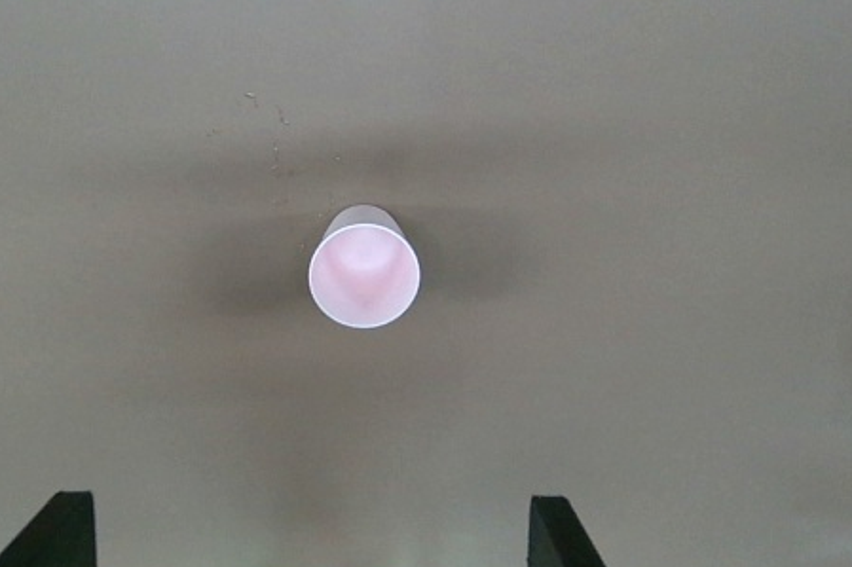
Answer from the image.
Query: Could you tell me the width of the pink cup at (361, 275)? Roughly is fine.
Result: About 3 inches.
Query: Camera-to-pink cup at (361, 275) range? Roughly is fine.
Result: About 22 inches.
